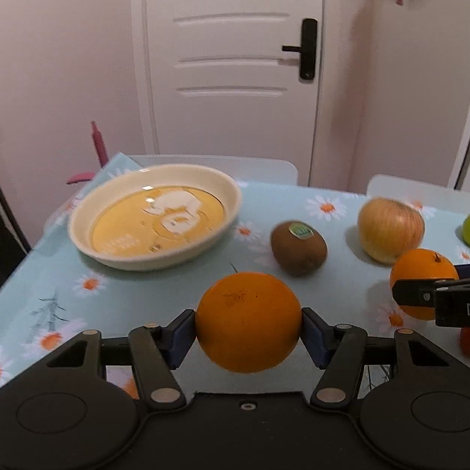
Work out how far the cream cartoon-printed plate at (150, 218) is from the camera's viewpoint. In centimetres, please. About 32.8 cm from the camera.
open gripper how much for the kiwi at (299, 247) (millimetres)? Around 48 mm across.
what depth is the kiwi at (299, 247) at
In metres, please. Somewhere near 0.247 m.
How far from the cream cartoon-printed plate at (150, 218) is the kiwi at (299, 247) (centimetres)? Approximately 18.7 cm.
